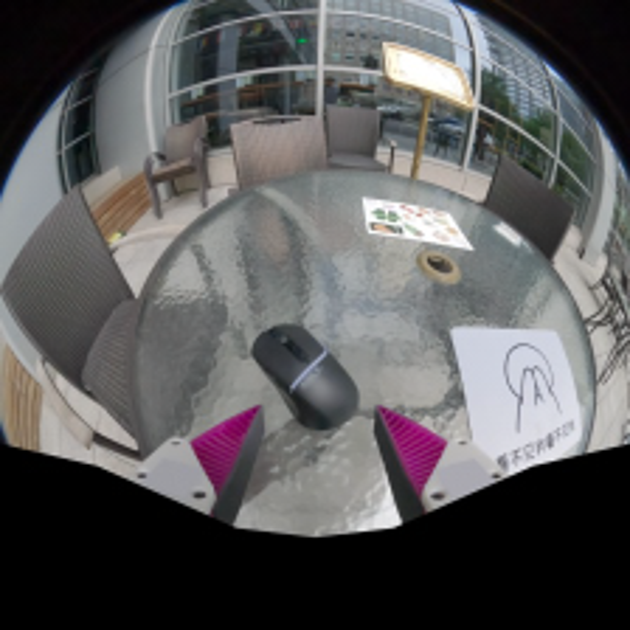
Give the 3D distance separating pixel [296, 316] and pixel [417, 299].
A: 7.9 cm
B: 5.6 cm
C: 15.7 cm
D: 11.2 cm

C

Please tell me the depth of pixel [341, 417] as seen from the camera.
A: 47.5 cm
B: 12.4 cm
C: 30.4 cm
D: 19.5 cm

D

How far does the camera sit from pixel [262, 293]?
A: 116.3 cm
B: 59.6 cm
C: 15.7 cm
D: 30.5 cm

D

Is pixel [184, 260] farther from the camera than pixel [156, 234]?
A: No
B: Yes

A

Which is nearer to the camera, would you say: pixel [187, 364] or pixel [417, 299]?
A: pixel [417, 299]
B: pixel [187, 364]

B

how far away is pixel [296, 316] from the camera in this shot
A: 94.4 cm
B: 172.6 cm
C: 51.6 cm
D: 28.2 cm

D

In the actual world, pixel [156, 234] is how far from pixel [184, 260]?
A: 23.4 cm
B: 38.4 cm

B

